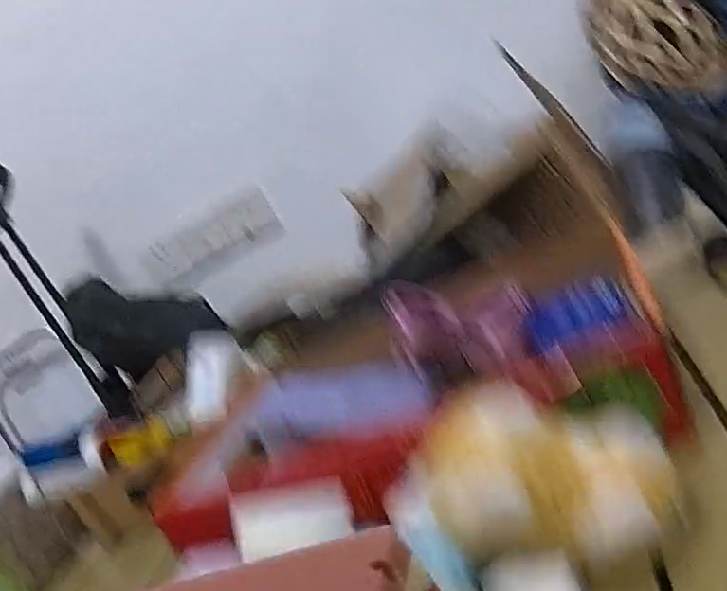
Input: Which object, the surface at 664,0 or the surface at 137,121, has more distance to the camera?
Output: the surface at 137,121
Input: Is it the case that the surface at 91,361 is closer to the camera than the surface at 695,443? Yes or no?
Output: no
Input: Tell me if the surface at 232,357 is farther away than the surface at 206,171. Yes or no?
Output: no
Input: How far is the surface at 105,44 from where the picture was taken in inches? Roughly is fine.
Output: 44 inches
